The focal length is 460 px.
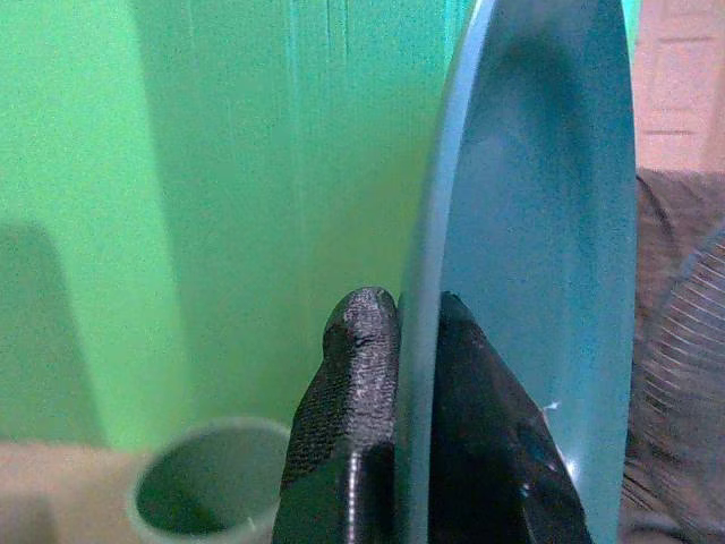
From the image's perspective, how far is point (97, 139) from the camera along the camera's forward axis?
25.6 cm

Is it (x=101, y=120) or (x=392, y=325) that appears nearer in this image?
(x=392, y=325)

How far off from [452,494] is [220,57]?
0.767ft

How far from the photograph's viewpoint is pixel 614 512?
0.188 metres

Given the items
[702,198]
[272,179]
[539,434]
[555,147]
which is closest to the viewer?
[539,434]

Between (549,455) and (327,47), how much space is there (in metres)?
0.210

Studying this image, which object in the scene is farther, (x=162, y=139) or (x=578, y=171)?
(x=162, y=139)

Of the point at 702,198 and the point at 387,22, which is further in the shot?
the point at 702,198

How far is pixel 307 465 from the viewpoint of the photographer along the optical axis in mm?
62

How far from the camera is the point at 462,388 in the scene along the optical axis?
62 millimetres

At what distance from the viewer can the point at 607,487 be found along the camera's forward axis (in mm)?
192

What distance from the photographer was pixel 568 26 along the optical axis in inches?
5.11

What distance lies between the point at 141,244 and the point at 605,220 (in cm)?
24.5

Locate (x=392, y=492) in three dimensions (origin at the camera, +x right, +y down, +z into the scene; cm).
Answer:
(0.3, 3.0, 6.1)

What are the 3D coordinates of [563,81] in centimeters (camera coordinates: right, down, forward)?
(6.3, -6.1, 14.8)

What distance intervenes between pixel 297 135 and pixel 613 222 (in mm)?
152

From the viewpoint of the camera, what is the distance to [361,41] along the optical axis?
0.217 meters

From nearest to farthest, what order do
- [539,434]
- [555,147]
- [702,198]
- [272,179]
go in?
[539,434], [555,147], [272,179], [702,198]

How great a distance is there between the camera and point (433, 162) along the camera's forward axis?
0.066m

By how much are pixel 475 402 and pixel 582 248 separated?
0.154 m

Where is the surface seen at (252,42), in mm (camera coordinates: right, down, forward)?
(-56, -111, 225)

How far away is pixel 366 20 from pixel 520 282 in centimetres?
14.0

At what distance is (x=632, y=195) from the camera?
0.606 ft
